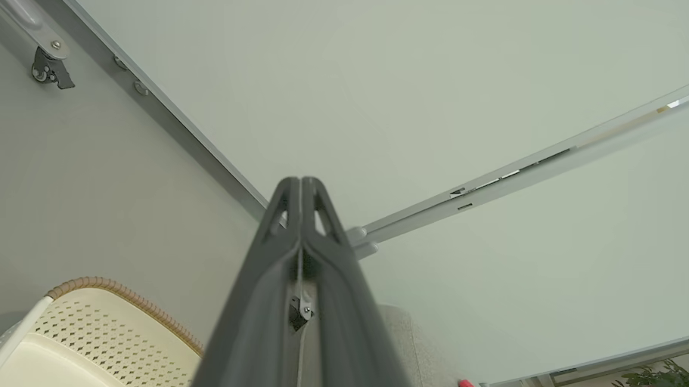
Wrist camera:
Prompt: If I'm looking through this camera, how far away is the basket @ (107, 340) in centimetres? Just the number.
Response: 44.0

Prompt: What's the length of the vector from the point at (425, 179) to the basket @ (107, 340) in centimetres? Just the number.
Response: 69.1

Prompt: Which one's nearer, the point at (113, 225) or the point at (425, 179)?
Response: point at (113, 225)

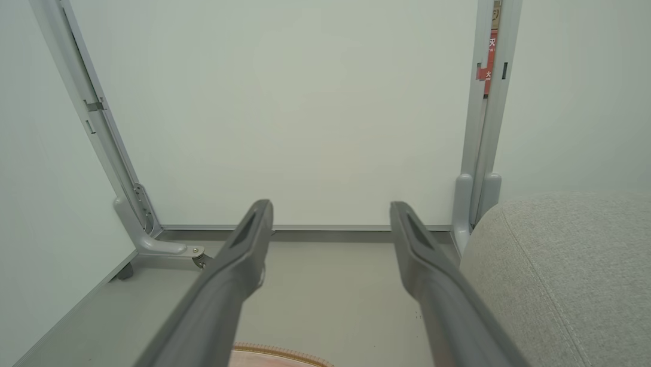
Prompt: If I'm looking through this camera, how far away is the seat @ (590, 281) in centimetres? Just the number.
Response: 28.0

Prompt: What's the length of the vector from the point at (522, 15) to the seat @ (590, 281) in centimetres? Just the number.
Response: 54.7

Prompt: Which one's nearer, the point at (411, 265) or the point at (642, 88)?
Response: point at (411, 265)

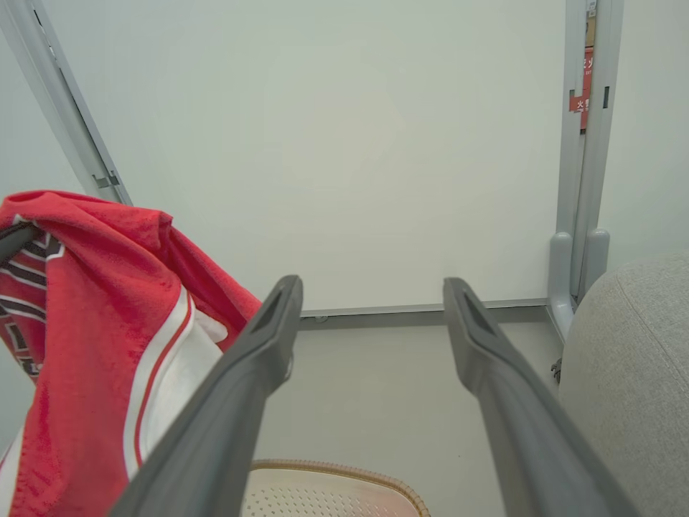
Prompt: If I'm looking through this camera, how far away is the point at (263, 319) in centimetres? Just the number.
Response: 9.5

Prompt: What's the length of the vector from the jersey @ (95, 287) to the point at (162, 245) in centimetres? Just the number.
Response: 4.8

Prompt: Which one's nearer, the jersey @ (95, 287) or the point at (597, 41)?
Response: jersey @ (95, 287)

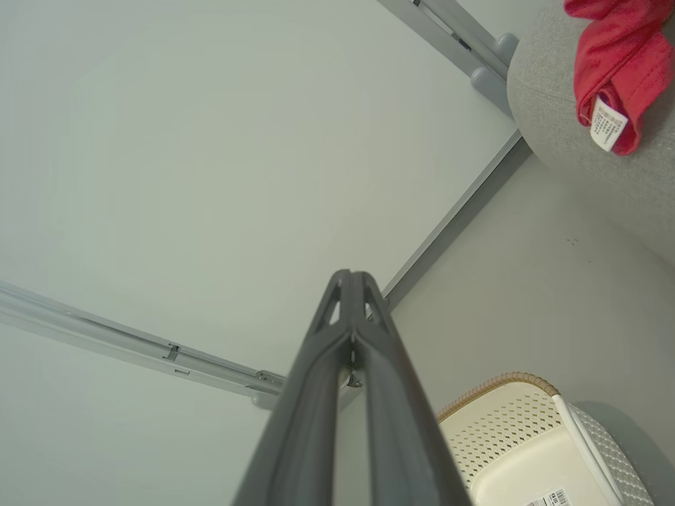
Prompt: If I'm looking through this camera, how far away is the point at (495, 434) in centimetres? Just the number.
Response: 49.0

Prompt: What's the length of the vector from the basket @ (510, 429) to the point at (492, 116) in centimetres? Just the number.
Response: 57.6

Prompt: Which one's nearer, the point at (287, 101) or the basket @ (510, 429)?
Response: basket @ (510, 429)

